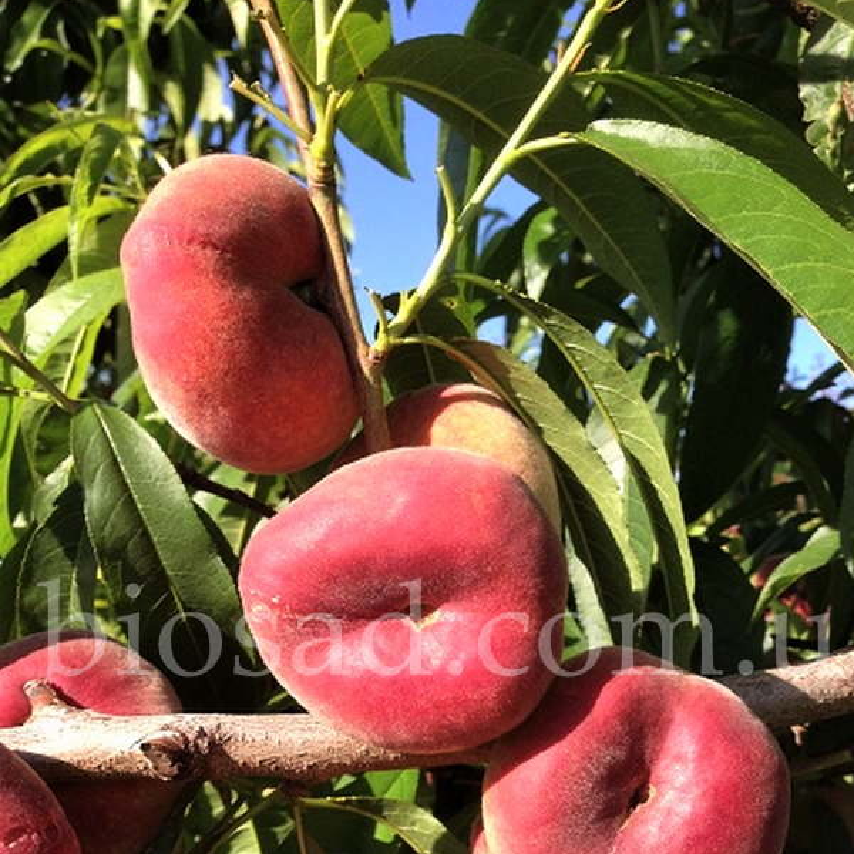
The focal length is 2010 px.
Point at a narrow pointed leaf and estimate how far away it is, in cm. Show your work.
Pixel: (635, 450)
Edges: (510, 291), (686, 661)
Apparent size = sqrt((686 - 510)^2 + (661 - 291)^2) = 410 px
Physical size: about 9.0 cm
Distance = focal length * physical size / apparent size = 2010 * 9.0 / 410 = 44.1 cm
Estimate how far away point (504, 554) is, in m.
0.36
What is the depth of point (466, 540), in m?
0.36
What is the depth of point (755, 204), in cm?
38.2
